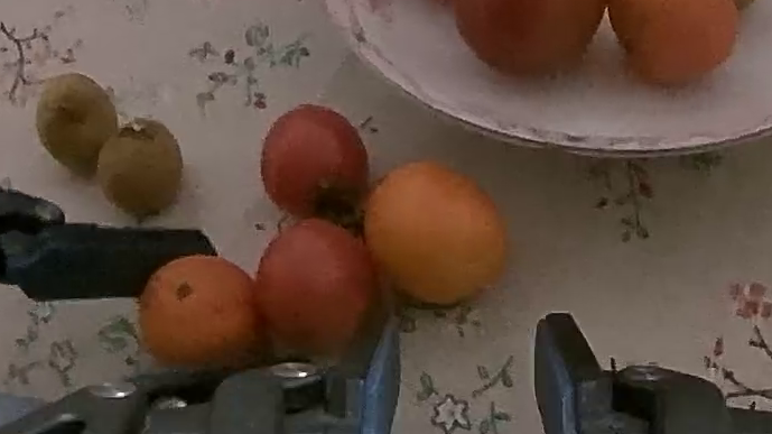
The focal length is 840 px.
In standard pixel coordinates, does the red tomato seen at column 316, row 273 have a smaller x-coordinate than the orange fruit seen at column 434, row 232?
a. no
b. yes
b

Which side of the orange fruit seen at column 434, row 232 is the red tomato seen at column 316, row 273 not on, right or left?
a. left
b. right
b

